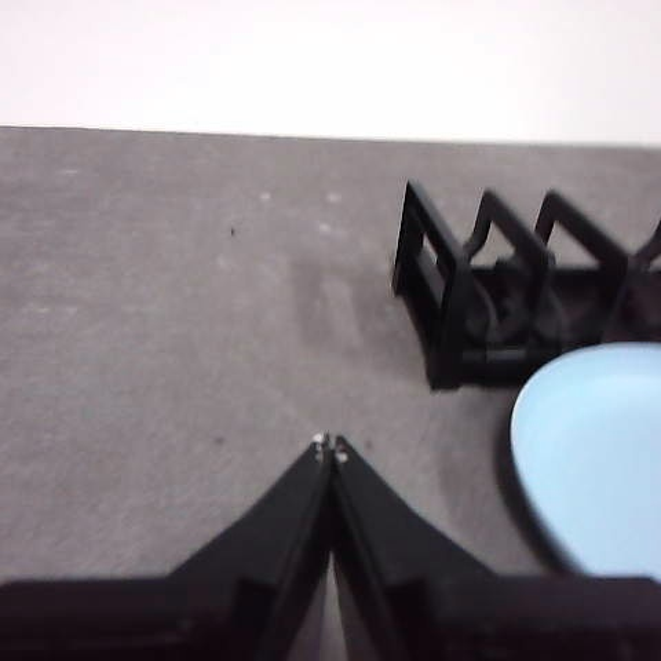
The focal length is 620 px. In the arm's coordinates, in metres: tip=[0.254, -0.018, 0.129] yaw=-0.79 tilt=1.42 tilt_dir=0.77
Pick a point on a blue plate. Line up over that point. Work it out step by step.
Blue plate: at (650, 470)
Where the gripper would land: below the picture
Gap right in the picture ≈ 0.172 m
Gap up in the picture ≈ 0.141 m
Picture right, in the arm's axes = (cos(yaw), sin(yaw)) = (cos(-0.79), sin(-0.79)) = (0.704, -0.710)
Picture up, in the arm's axes = (-sin(yaw), cos(yaw)) = (0.710, 0.704)
Move = gap right · picture right + gap up · picture up = 0.172 · (0.704, -0.710) + 0.141 · (0.710, 0.704) = (0.221, -0.023) m
Goal = tip + move = (0.254, -0.018) + (0.221, -0.023) = (0.475, -0.041) m
Distance to move = √(0.221² + (-0.023)²) = 0.222 m
Lined up before moving (within 0.02 m)? 0.222 ≥ 0.02, so no
